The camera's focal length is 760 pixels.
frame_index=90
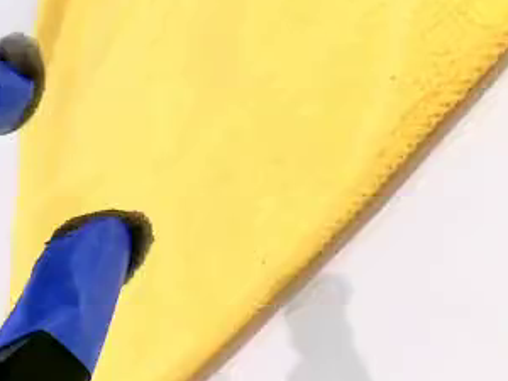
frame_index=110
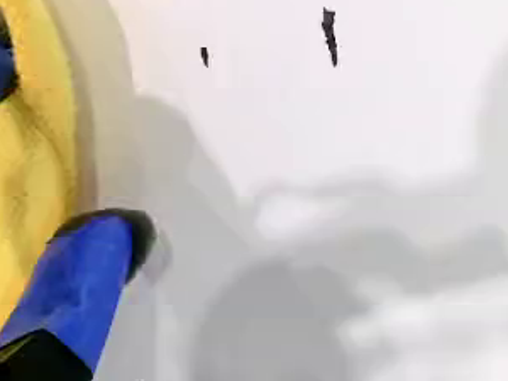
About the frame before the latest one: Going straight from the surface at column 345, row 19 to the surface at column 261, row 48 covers three centimetres.
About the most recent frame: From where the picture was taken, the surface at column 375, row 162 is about fifteen centimetres away.
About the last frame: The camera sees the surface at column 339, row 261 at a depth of sixteen centimetres.
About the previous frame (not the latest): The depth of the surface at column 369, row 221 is sixteen centimetres.
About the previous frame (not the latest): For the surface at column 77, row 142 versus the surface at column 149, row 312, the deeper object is the surface at column 77, row 142.
